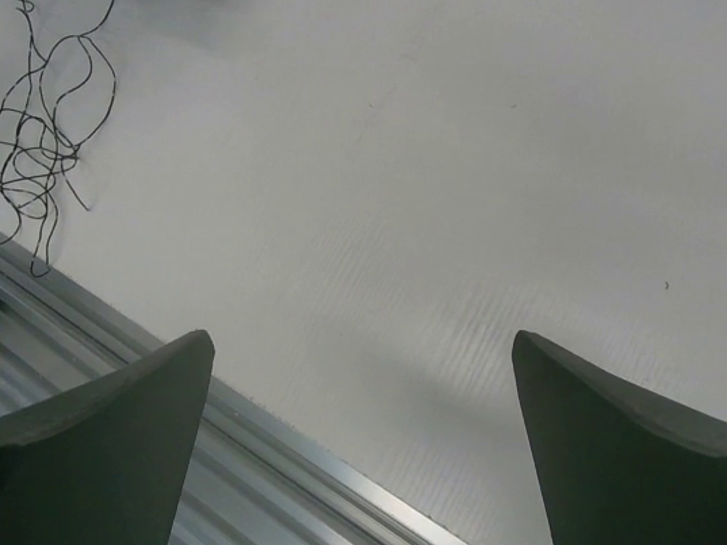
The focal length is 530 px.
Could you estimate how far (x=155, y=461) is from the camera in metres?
0.109

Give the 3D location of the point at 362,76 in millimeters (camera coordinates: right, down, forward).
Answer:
(-1, -145, 391)

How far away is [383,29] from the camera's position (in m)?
0.393

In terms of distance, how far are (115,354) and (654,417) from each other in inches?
16.04

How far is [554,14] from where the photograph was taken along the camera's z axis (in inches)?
14.07

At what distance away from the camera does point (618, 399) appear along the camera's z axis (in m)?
0.093

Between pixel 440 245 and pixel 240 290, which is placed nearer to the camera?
pixel 440 245

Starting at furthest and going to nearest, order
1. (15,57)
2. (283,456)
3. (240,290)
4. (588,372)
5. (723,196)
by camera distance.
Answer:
(15,57) → (240,290) → (283,456) → (723,196) → (588,372)

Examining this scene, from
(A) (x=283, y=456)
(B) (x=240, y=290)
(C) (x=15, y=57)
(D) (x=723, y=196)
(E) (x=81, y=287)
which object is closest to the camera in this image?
(D) (x=723, y=196)

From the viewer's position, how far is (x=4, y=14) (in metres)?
0.511

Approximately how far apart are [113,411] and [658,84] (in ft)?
1.182

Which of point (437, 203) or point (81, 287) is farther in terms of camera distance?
point (81, 287)

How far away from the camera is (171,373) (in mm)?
118

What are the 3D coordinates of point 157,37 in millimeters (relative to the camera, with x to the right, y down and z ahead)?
(-176, -202, 453)

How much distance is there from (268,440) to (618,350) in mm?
233

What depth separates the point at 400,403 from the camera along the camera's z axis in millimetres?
340

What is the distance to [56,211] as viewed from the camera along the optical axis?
44.9 centimetres

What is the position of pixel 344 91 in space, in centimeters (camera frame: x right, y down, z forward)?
(-1.4, -13.4, 39.3)

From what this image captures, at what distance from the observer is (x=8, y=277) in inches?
17.90

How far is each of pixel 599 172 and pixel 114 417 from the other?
12.58 inches

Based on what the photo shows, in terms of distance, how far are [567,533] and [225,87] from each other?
1.330 feet

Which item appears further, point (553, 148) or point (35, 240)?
point (35, 240)

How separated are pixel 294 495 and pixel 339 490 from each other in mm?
32
